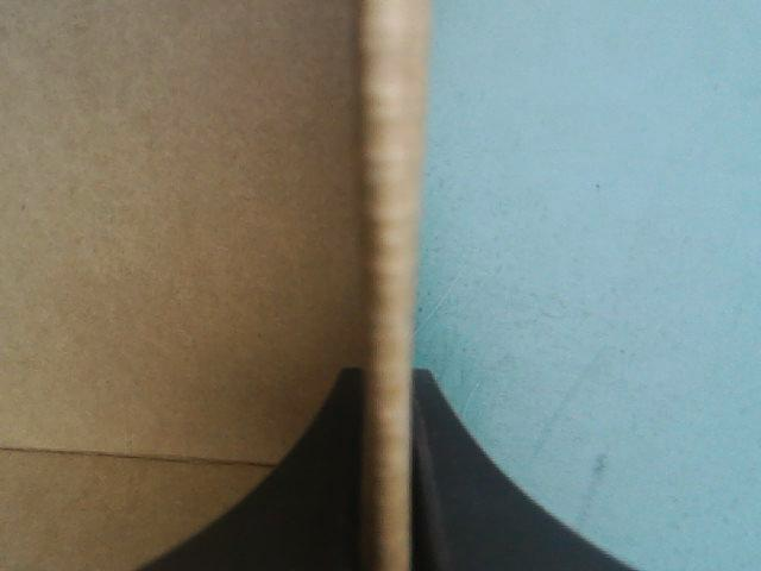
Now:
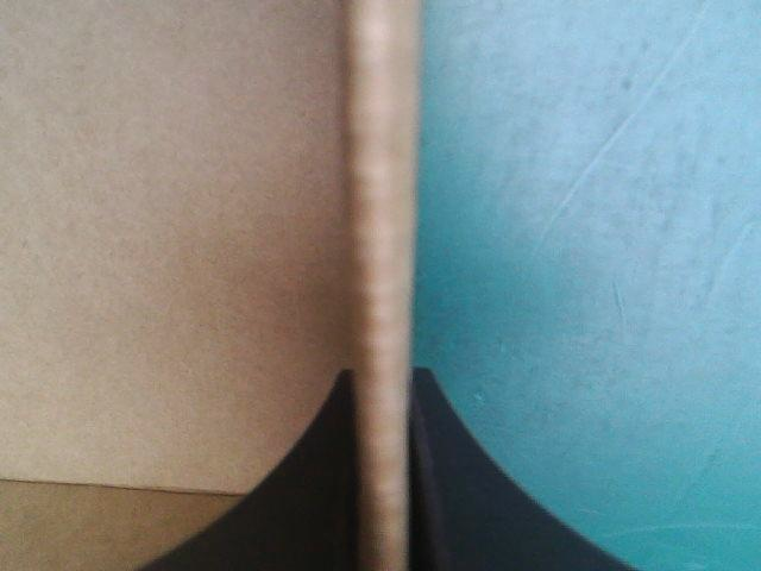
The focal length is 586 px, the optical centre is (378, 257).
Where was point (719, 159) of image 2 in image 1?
[462, 349]
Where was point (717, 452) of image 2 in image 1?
hidden
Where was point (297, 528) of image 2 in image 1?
on the gripper
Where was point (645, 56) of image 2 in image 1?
[428, 297]
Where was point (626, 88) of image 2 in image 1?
[420, 310]
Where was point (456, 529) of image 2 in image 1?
on the gripper
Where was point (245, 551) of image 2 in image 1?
on the gripper
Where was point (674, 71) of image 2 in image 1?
[441, 305]
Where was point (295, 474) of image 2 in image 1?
on the gripper
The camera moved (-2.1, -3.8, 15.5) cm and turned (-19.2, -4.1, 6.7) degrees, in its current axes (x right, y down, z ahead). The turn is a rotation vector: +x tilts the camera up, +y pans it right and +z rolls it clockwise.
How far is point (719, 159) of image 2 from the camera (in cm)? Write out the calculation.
Same point in image 1: (462, 349)
Lens distortion: small
With the camera's turn undone = (462, 349) rotated by (19.2, 4.1, -6.7) degrees = (505, 138)
Parallax in x = 505 - 719 = -214 px
Pixels from centre = 505 - 378 = 127 px
Depth = (focal length * move right - pixels from centre * move ahead) / parallax = (586 * (-2.1) - 127 * 15.5) / (-214) = (-1230.6 - 1968.5) / (-214) = -3199.1 / (-214) = 14.9 cm
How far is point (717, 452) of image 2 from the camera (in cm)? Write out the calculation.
Same point in image 1: hidden, so can't triangulate
Depth: about 16.9 cm
